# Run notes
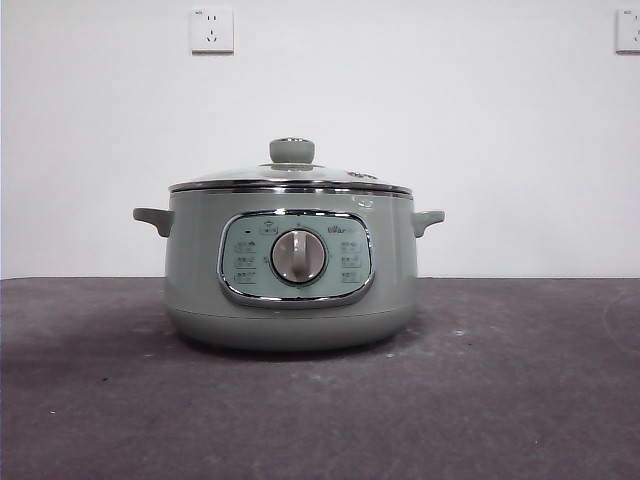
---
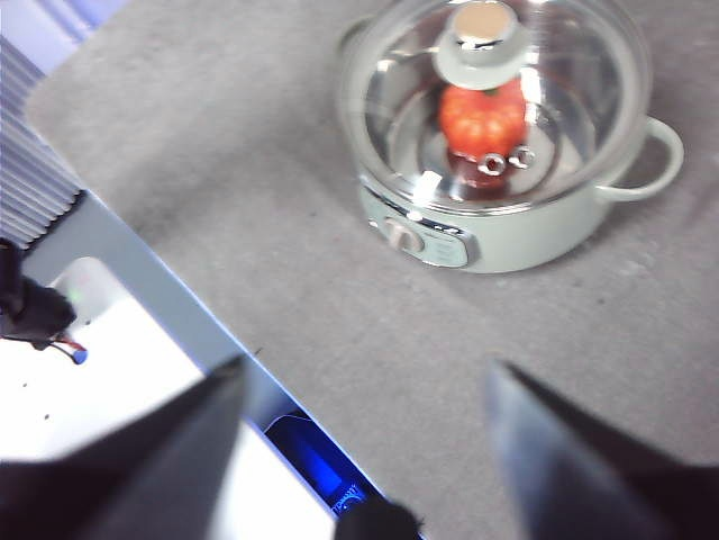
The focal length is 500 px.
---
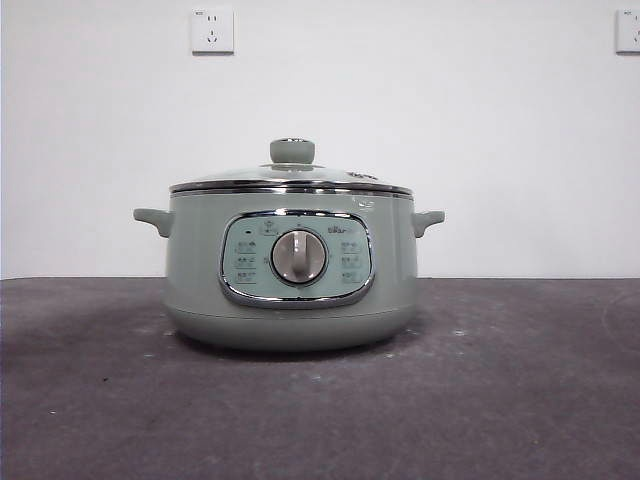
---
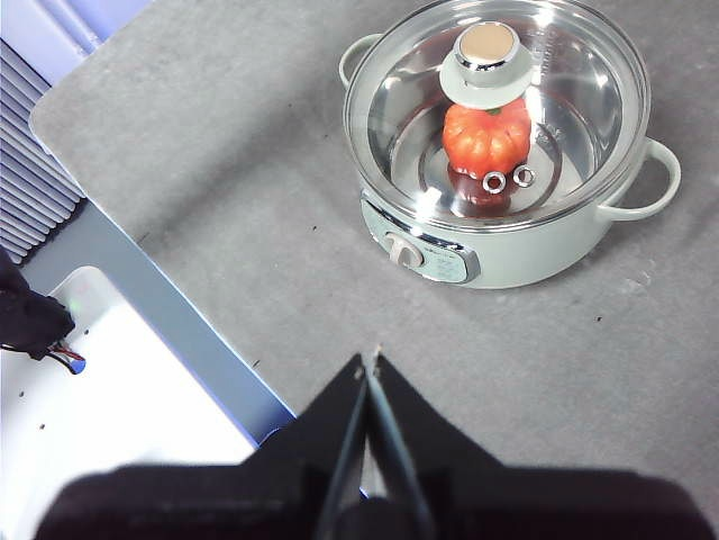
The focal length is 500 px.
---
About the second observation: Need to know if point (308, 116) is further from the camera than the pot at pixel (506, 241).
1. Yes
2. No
1.
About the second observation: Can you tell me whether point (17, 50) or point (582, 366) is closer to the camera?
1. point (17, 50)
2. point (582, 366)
2.
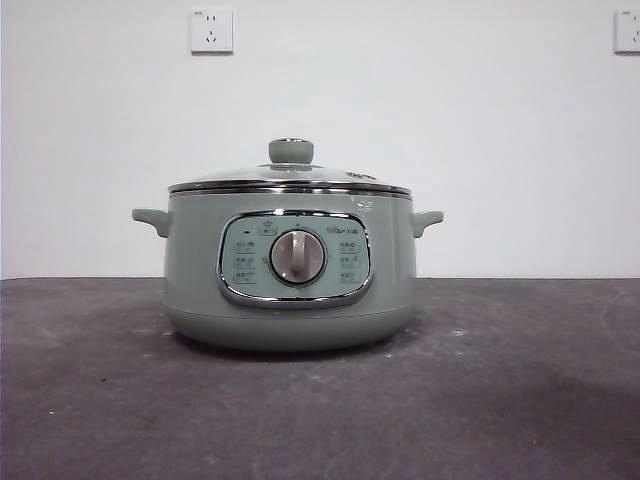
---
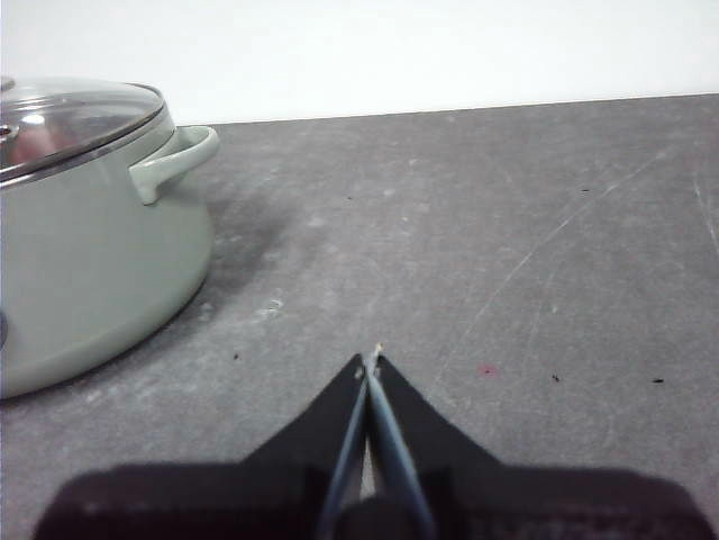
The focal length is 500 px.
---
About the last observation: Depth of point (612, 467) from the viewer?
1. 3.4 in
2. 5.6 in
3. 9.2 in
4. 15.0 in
3.
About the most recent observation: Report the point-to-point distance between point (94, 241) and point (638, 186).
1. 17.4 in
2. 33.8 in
1.
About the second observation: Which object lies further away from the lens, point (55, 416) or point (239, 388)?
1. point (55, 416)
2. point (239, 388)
1.
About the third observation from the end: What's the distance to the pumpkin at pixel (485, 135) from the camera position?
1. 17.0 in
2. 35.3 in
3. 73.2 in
1.
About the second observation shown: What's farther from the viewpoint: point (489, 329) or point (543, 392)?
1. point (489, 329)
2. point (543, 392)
1.
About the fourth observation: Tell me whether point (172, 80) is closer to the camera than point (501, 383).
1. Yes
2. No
2.
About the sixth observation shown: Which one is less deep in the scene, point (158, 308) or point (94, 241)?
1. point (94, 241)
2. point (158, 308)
1.
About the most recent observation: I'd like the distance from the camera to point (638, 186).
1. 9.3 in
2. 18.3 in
2.
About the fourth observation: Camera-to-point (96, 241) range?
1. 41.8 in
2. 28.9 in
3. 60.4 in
3.
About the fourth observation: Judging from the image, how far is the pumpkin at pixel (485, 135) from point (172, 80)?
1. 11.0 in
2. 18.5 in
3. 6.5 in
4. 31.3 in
2.
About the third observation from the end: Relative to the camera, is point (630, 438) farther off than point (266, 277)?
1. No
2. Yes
1.
